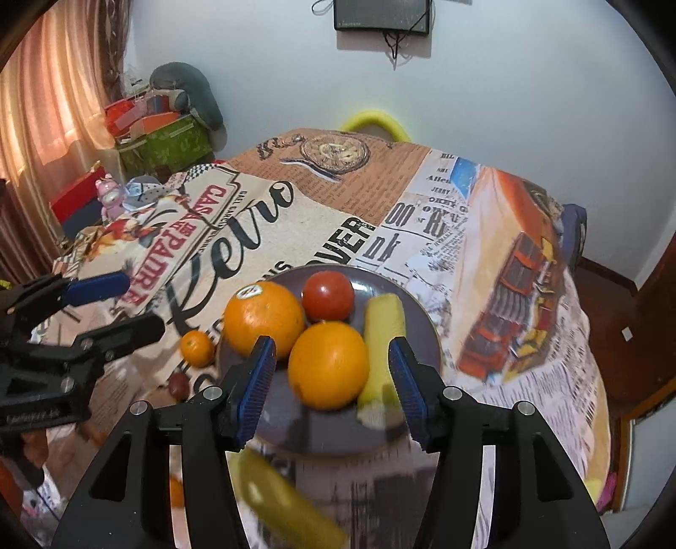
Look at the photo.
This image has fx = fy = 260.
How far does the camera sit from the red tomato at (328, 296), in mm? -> ~224 millimetres
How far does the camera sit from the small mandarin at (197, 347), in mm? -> ~207 millimetres
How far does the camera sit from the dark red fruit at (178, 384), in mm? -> ~192 millimetres
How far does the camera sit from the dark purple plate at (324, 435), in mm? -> ~175 millimetres
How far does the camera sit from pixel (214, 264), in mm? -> ~302 millimetres
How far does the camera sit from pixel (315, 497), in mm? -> ~144 millimetres
